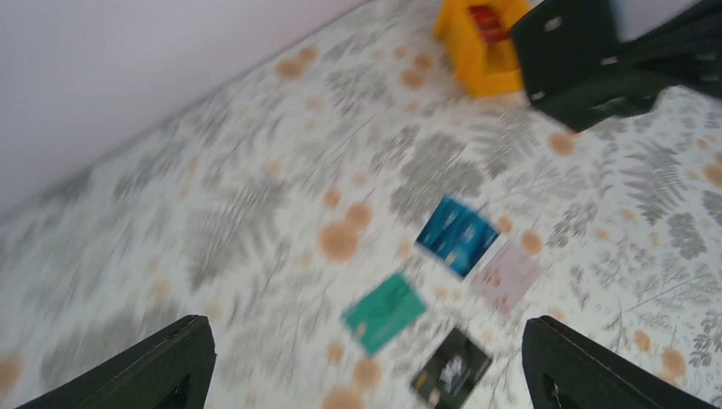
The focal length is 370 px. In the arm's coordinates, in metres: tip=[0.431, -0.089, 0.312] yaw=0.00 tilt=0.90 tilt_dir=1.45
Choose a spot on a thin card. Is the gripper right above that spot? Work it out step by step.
Thin card: pixel (457, 365)
Going straight down, the gripper lands at: (324, 371)
Offset right in the image ≈ 0.140 m
Offset up in the image ≈ 0.006 m
Image right, in the arm's axes = (cos(yaw), sin(yaw)) = (cos(0.00), sin(0.00)) = (1.000, 0.000)
Image up, in the arm's axes = (-sin(yaw), cos(yaw)) = (0.000, 1.000)
Move = offset right × image right + offset up × image up = 0.140 × (1.000, 0.000) + 0.006 × (0.000, 1.000) = (0.140, 0.006) m
New position = tip + move = (0.431, -0.089) + (0.140, 0.006) = (0.571, -0.083) m
Length of the move = √(0.140² + 0.006²) = 0.140 m
Lined up (within 0.02 m)? 0.140 ≥ 0.02, so no
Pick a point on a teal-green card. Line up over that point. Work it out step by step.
Teal-green card: pixel (389, 308)
Going straight down, the gripper lands at: (324, 371)
Offset right in the image ≈ 0.068 m
Offset up in the image ≈ 0.064 m
Image right, in the arm's axes = (cos(yaw), sin(yaw)) = (cos(0.00), sin(0.00)) = (1.000, 0.000)
Image up, in the arm's axes = (-sin(yaw), cos(yaw)) = (0.000, 1.000)
Move = offset right × image right + offset up × image up = 0.068 × (1.000, 0.000) + 0.064 × (0.000, 1.000) = (0.068, 0.064) m
New position = tip + move = (0.431, -0.089) + (0.068, 0.064) = (0.499, -0.025) m
Length of the move = √(0.068² + 0.064²) = 0.093 m
Lined up to begin with (within 0.02 m)? 0.093 ≥ 0.02, so no
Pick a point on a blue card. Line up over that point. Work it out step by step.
Blue card: pixel (457, 236)
Going straight down, the gripper lands at: (324, 371)
Offset right in the image ≈ 0.155 m
Offset up in the image ≈ 0.152 m
Image right, in the arm's axes = (cos(yaw), sin(yaw)) = (cos(0.00), sin(0.00)) = (1.000, 0.000)
Image up, in the arm's axes = (-sin(yaw), cos(yaw)) = (0.000, 1.000)
Move = offset right × image right + offset up × image up = 0.155 × (1.000, 0.000) + 0.152 × (0.000, 1.000) = (0.155, 0.152) m
New position = tip + move = (0.431, -0.089) + (0.155, 0.152) = (0.586, 0.063) m
Length of the move = √(0.155² + 0.152²) = 0.217 m
Lined up to begin with (within 0.02 m)? 0.217 ≥ 0.02, so no
